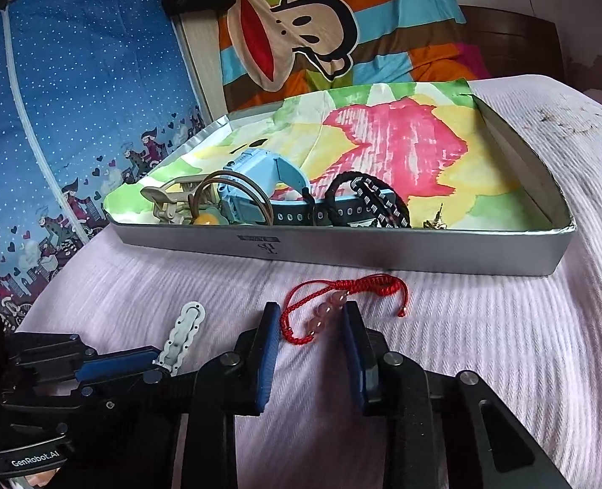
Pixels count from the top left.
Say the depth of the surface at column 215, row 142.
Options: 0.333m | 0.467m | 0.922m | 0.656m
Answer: 0.333m
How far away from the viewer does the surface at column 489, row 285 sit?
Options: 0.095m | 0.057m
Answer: 0.095m
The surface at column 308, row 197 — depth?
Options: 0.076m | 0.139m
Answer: 0.139m
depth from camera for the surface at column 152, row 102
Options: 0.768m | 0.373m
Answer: 0.768m
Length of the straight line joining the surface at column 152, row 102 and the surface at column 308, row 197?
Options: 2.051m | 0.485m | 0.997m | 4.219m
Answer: 0.997m
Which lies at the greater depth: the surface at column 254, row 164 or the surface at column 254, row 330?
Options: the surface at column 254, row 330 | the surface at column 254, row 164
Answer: the surface at column 254, row 164
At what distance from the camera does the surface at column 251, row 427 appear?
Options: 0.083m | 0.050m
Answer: 0.083m
